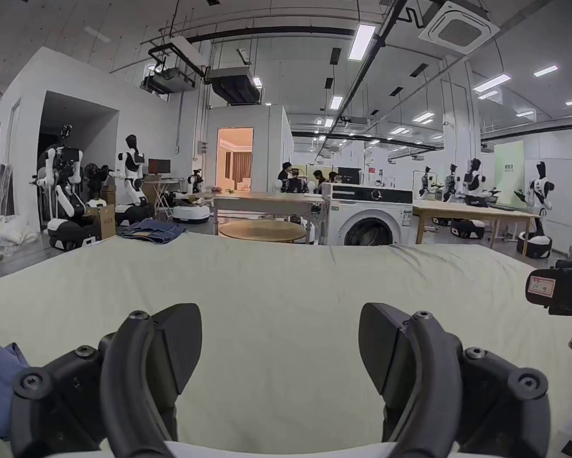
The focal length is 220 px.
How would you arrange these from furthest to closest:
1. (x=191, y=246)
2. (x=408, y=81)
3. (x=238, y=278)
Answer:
(x=408, y=81) → (x=191, y=246) → (x=238, y=278)

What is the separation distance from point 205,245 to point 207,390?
27.23 inches

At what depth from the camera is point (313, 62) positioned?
6.021 m

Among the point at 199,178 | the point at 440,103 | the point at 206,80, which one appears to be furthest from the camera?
the point at 440,103

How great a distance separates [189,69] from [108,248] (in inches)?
250.99

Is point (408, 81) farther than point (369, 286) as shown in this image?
Yes

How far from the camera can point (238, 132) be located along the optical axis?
20.752 ft

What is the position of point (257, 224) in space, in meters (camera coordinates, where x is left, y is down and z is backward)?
(0.265, -0.039, -1.995)

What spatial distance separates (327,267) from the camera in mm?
732

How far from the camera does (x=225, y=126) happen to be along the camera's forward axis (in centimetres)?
591.5

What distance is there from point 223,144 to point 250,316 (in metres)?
7.066

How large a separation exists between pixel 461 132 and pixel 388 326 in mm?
7426

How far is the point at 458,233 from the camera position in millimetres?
3326

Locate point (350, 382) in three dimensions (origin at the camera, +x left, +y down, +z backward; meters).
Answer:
(-0.100, 0.236, -0.270)

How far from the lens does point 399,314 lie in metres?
0.103

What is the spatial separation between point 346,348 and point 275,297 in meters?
0.224

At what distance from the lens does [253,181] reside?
20.432ft

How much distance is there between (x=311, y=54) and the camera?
556.6 cm

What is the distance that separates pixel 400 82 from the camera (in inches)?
258.42

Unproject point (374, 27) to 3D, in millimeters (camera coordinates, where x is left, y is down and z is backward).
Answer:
(-1471, -3111, -2198)

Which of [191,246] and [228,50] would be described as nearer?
[191,246]

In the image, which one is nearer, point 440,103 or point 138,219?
point 138,219

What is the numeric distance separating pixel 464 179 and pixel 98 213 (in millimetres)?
6176
